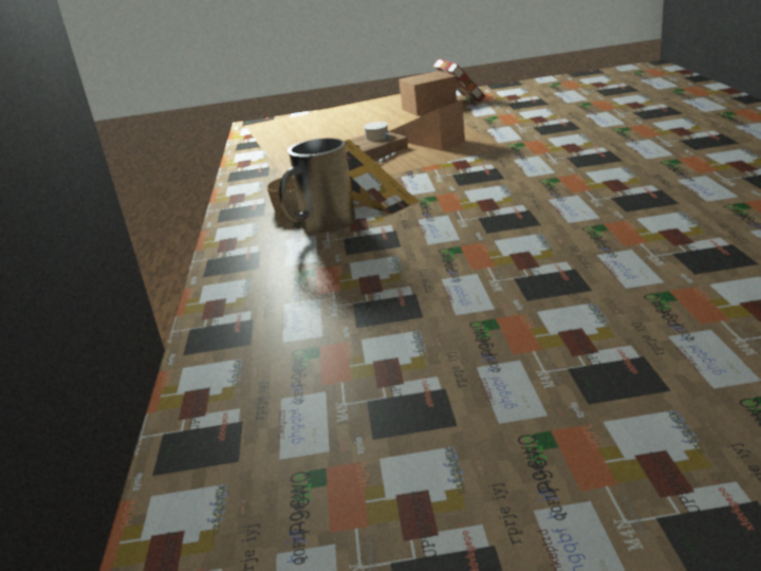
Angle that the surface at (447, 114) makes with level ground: 90 deg
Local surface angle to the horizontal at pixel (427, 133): 90 deg
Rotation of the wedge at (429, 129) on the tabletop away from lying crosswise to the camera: 50 deg
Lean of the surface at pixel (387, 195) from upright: 62 deg
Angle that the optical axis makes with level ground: 28 deg
